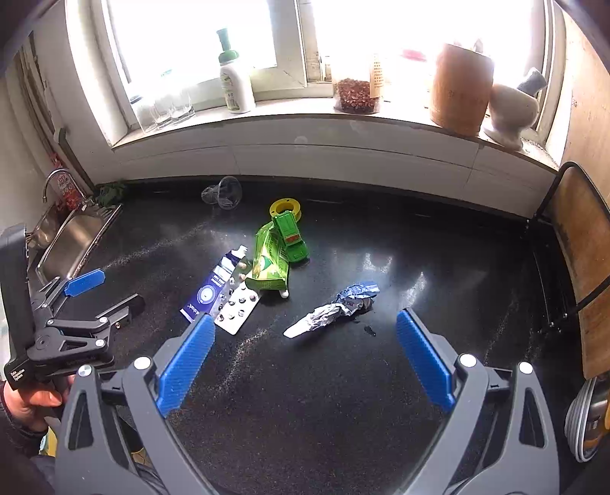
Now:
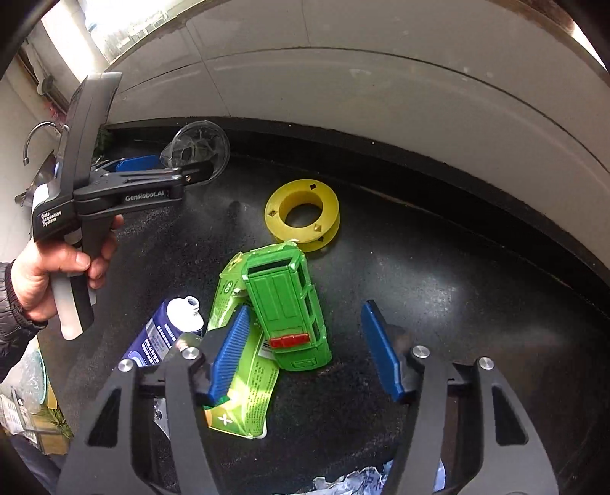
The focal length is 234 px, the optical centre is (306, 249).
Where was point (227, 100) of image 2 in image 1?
[240, 166]
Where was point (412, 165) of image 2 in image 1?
[325, 184]
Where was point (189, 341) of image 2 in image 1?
[245, 261]
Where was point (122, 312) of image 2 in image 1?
[185, 278]
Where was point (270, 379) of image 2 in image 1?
[285, 267]
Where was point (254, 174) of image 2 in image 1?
[256, 202]
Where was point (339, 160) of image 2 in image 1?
[297, 189]
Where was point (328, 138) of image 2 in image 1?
[291, 180]
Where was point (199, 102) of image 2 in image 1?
[222, 167]
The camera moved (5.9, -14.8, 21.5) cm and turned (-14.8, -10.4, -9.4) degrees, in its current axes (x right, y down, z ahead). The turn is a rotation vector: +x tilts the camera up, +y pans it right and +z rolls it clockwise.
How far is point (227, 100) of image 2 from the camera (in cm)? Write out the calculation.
Same point in image 1: (240, 166)
Lens distortion: too large to triangulate
Estimated depth: about 18.7 cm
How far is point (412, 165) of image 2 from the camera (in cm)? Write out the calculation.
Same point in image 1: (325, 184)
Lens distortion: too large to triangulate
Estimated depth: about 14.8 cm
